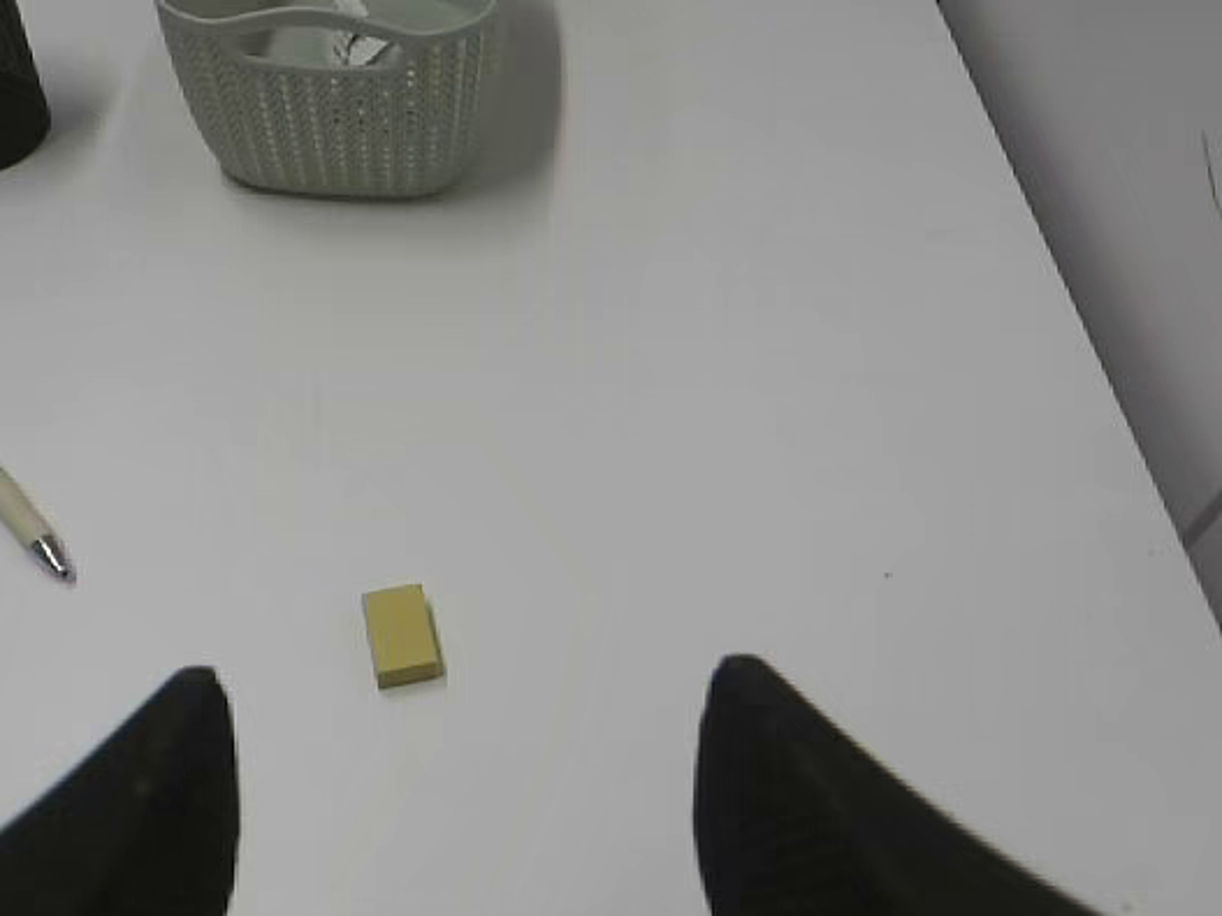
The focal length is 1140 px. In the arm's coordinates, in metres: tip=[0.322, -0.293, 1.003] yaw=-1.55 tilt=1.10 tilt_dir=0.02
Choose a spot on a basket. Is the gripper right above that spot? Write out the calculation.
Basket: at (297, 121)
Where the gripper would land: below the image
Gap right in the image ≈ -0.067 m
Gap up in the image ≈ 0.377 m
Image right, in the arm's axes = (cos(yaw), sin(yaw)) = (cos(-1.55), sin(-1.55)) = (0.021, -1.000)
Image up, in the arm's axes = (-sin(yaw), cos(yaw)) = (1.000, 0.021)
Move = gap right · image right + gap up · image up = -0.067 · (0.021, -1.000) + 0.377 · (1.000, 0.021) = (0.376, 0.075) m
Target = tip + move = (0.322, -0.293) + (0.376, 0.075) = (0.698, -0.218) m
Length of the move = √(0.376² + 0.075²) = 0.383 m
Lined up (within 0.02 m)? 0.383 ≥ 0.02, so no
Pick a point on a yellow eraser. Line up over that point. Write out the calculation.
Yellow eraser: at (399, 624)
Where the gripper would land: below the image
Gap right in the image ≈ -0.021 m
Gap up in the image ≈ 0.149 m
Image right, in the arm's axes = (cos(yaw), sin(yaw)) = (cos(-1.55), sin(-1.55)) = (0.021, -1.000)
Image up, in the arm's axes = (-sin(yaw), cos(yaw)) = (1.000, 0.021)
Move = gap right · image right + gap up · image up = -0.021 · (0.021, -1.000) + 0.149 · (1.000, 0.021) = (0.149, 0.024) m
Target = tip + move = (0.322, -0.293) + (0.149, 0.024) = (0.471, -0.269) m
Length of the move = √(0.149² + 0.024²) = 0.151 m
Lined up to begin with (within 0.02 m)? 0.151 ≥ 0.02, so no
